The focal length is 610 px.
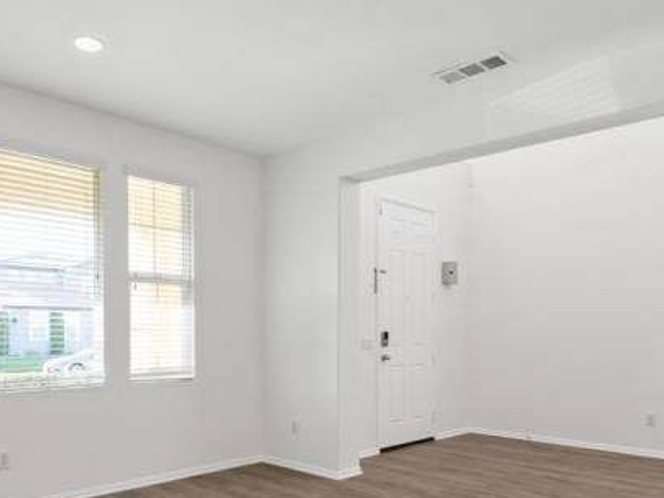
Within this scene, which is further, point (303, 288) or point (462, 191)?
point (462, 191)

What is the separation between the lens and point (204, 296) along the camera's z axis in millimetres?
5213

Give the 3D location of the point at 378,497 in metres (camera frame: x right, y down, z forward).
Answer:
(0.34, 1.86, 4.41)

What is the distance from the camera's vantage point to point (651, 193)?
6.48 metres

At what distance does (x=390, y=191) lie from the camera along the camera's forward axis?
21.2 ft

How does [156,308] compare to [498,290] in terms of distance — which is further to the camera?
[498,290]

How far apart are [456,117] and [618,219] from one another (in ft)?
10.1

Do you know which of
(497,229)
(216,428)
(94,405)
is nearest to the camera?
(94,405)

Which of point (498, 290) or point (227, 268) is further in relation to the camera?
point (498, 290)

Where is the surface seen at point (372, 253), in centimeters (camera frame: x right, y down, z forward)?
(37, 7, 606)

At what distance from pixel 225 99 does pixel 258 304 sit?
81.3 inches

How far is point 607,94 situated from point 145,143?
3268 mm

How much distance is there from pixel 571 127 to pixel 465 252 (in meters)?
3.74

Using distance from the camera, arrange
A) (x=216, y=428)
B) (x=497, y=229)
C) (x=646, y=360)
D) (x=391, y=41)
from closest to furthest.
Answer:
(x=391, y=41) < (x=216, y=428) < (x=646, y=360) < (x=497, y=229)

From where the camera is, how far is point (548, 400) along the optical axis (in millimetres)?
6828

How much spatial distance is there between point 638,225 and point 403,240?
232cm

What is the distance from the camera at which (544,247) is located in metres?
7.09

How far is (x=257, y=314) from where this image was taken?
5.68m

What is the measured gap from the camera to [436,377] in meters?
6.90

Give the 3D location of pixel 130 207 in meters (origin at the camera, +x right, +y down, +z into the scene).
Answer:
(-1.62, -0.32, 4.77)

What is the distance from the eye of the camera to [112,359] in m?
4.46

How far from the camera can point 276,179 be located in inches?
228

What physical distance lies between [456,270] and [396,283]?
3.80ft
